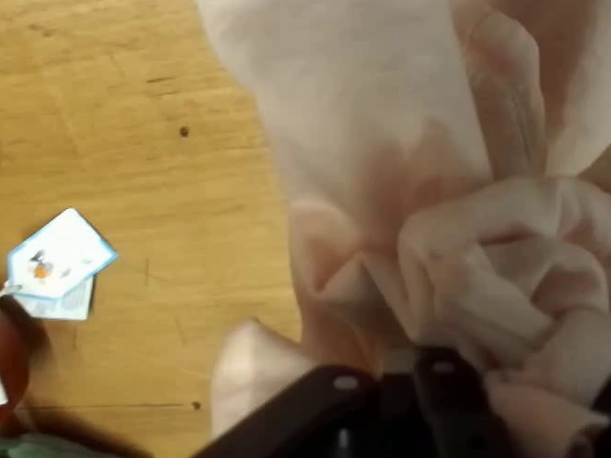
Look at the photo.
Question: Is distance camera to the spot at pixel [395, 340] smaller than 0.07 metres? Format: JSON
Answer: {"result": false}

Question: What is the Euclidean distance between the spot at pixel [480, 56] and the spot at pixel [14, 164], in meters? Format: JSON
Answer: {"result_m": 0.235}

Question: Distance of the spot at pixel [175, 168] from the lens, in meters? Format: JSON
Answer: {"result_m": 0.312}

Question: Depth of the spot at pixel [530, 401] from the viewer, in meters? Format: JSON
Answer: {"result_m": 0.110}

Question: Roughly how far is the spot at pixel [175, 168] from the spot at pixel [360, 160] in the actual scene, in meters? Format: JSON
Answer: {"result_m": 0.166}

